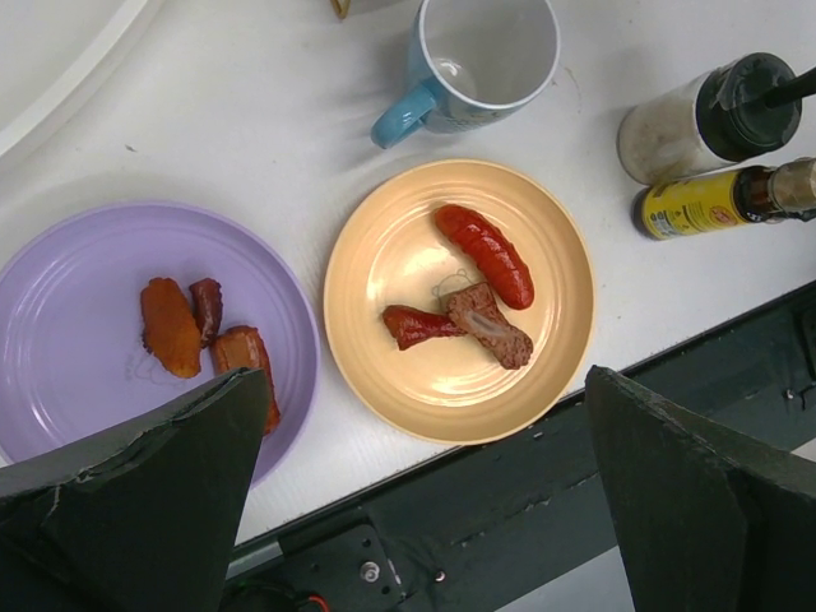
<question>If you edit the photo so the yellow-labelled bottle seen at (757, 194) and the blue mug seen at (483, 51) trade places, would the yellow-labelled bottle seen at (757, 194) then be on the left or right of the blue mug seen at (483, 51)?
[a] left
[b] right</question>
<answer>[a]</answer>
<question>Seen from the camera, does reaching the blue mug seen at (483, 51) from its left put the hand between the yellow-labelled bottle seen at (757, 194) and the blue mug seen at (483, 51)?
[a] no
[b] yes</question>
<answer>[a]</answer>
